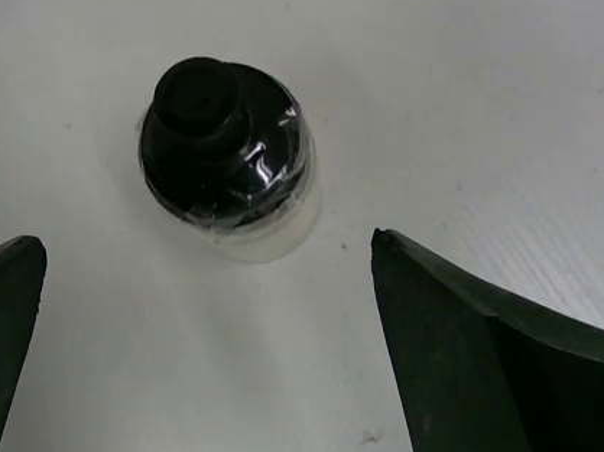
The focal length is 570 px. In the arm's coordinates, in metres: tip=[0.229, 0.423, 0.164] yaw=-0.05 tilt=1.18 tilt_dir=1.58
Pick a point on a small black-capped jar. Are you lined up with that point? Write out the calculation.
Small black-capped jar: at (229, 159)
Spot straight below the gripper: (258, 294)
Gap right in the image ≈ 0.005 m (measured parallel to the ground, though from here the point appears left of the landing spot)
Gap up in the image ≈ 0.026 m
Image right, in the arm's axes = (cos(yaw), sin(yaw)) = (cos(-0.05), sin(-0.05)) = (0.999, -0.050)
Image up, in the arm's axes = (-sin(yaw), cos(yaw)) = (0.050, 0.999)
Move = gap right × image right + gap up × image up = 0.005 × (0.999, -0.050) + 0.026 × (0.050, 0.999) = (0.006, 0.026) m
Goal = tip + move = (0.229, 0.423) + (0.006, 0.026) = (0.235, 0.449) m
Length of the move = √(0.006² + 0.026²) = 0.027 m
Lined up (within 0.02 m)? 0.027 ≥ 0.02, so no
